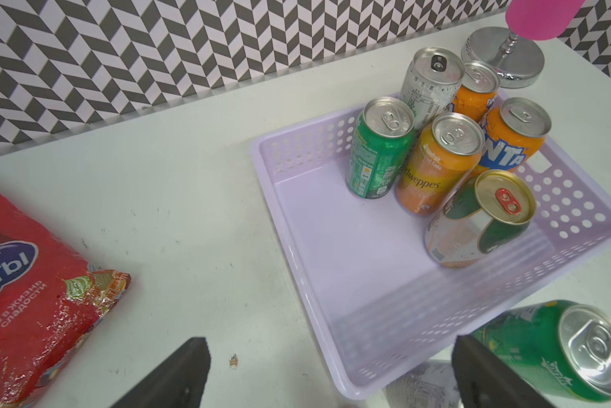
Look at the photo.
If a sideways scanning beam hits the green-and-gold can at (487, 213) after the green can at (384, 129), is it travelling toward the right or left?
right
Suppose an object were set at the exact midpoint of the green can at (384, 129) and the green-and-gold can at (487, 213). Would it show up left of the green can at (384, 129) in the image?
no
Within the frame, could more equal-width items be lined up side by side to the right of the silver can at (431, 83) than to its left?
no
